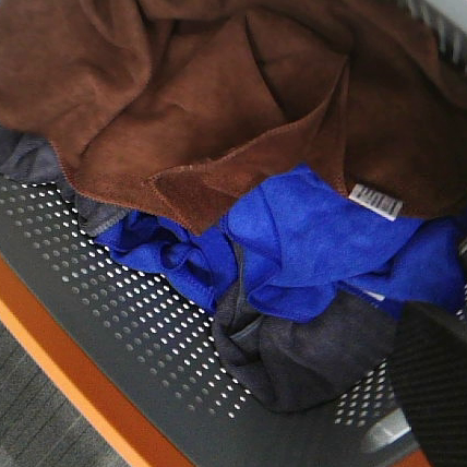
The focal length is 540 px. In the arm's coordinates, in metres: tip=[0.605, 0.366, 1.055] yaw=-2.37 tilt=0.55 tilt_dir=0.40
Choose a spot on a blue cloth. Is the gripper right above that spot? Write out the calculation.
Blue cloth: at (314, 235)
Where the gripper would land: (365, 202)
Gap right in the image ≈ -0.034 m
Gap up in the image ≈ -0.029 m
Image right, in the arm's axes = (cos(yaw), sin(yaw)) = (cos(-2.37), sin(-2.37)) = (-0.717, -0.697)
Image up, in the arm's axes = (-sin(yaw), cos(yaw)) = (0.697, -0.717)
Move = gap right × image right + gap up × image up = -0.034 × (-0.717, -0.697) + (-0.029) × (0.697, -0.717) = (0.004, 0.044) m
New position = tip + move = (0.605, 0.366) + (0.004, 0.044) = (0.609, 0.410) m
Length of the move = √(0.004² + 0.044²) = 0.044 m
Lined up (within 0.02 m)? 0.044 ≥ 0.02, so no
